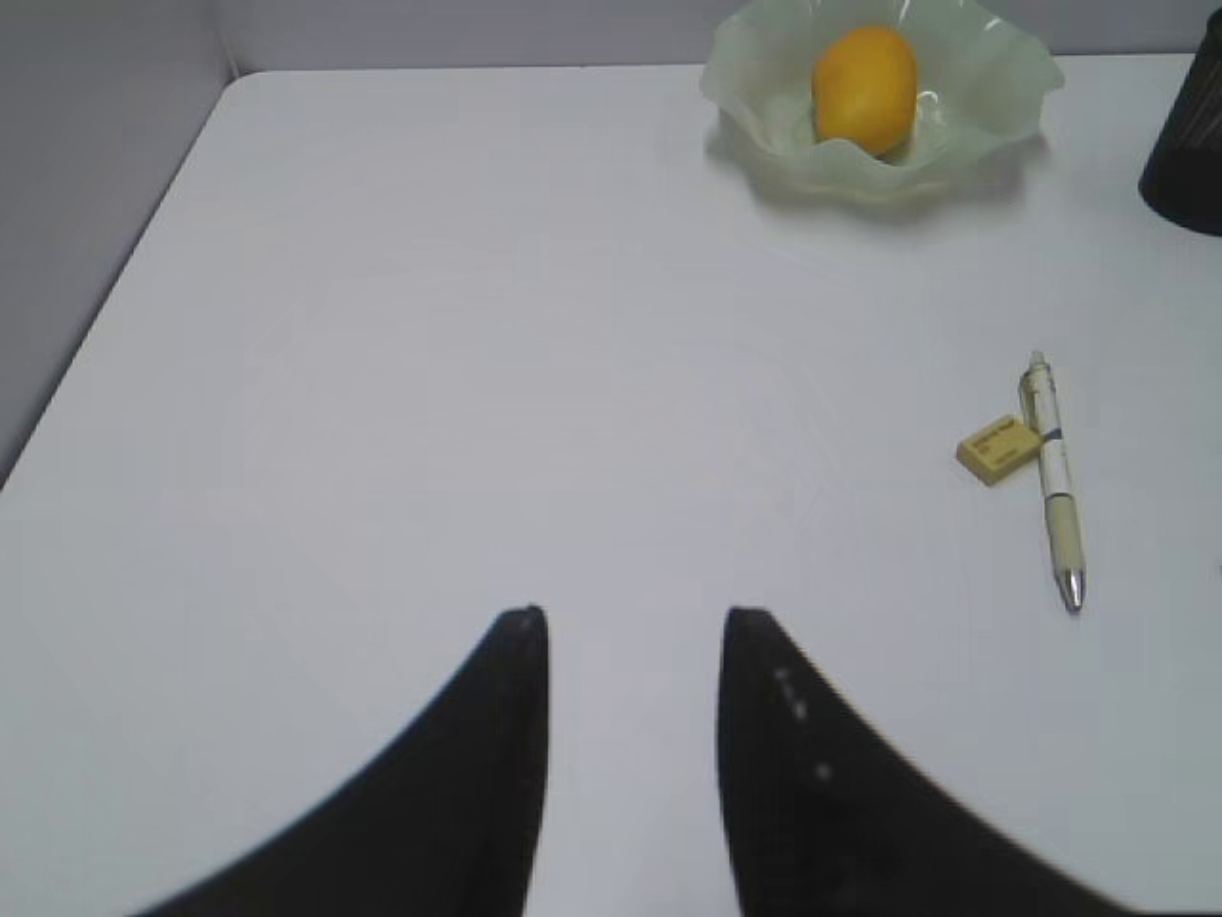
Would moving the eraser left or right bring it to the horizontal centre of the image?
[A] left
[B] right
Answer: [A] left
hey, quick one: which side does the pen holder at (1180, 180) need to scoot toward to be centred horizontally in the picture?
[A] left
[B] right
Answer: [A] left
For moving the pen holder at (1180, 180) to the eraser, state the direction in the image: up or down.
[A] up
[B] down
Answer: [B] down
Is the eraser too wide to fit in a gripper that opens to 0.01 m?
[A] No
[B] Yes
Answer: [B] Yes
